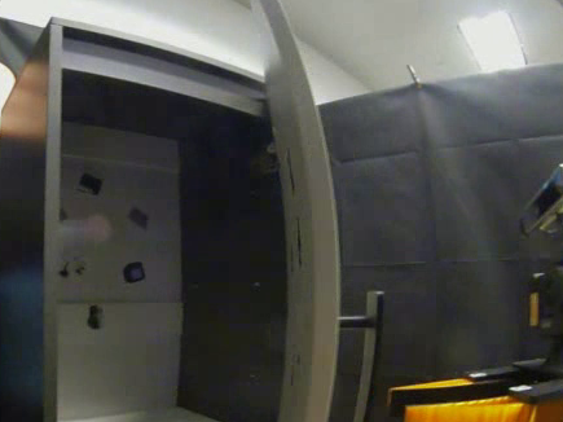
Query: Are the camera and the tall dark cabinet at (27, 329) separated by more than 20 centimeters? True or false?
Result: True
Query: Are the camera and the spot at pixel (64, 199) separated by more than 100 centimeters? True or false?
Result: False
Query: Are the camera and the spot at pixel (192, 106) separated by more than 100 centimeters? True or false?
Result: False
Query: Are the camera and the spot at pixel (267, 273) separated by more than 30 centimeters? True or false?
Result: True
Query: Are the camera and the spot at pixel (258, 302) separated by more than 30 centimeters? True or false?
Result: True
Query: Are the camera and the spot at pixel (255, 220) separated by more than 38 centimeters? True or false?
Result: True
